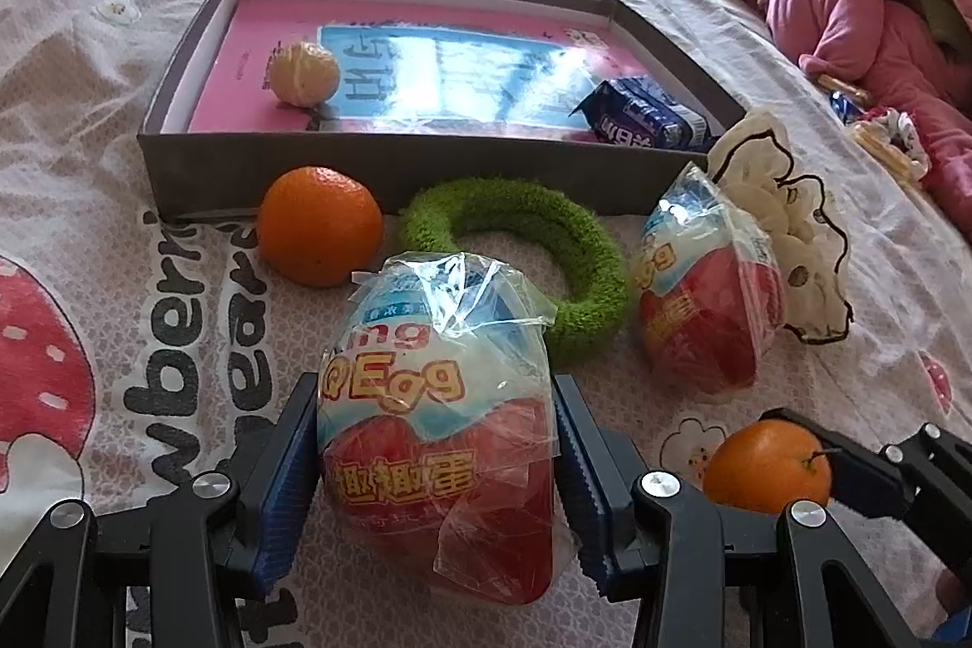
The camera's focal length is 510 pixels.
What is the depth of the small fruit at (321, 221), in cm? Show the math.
Real span ≈ 3.6 cm
Endpoints: (292, 280), (345, 176)
Span in pixels = √((345 − 292)² + (280 − 176)²) = 117 px
Depth = focal length × real span ÷ span in pixels = 510 × 3.6 ÷ 117 = 15.7 cm
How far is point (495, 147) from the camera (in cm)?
18.0
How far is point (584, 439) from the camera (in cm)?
9.0
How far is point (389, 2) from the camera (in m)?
0.339
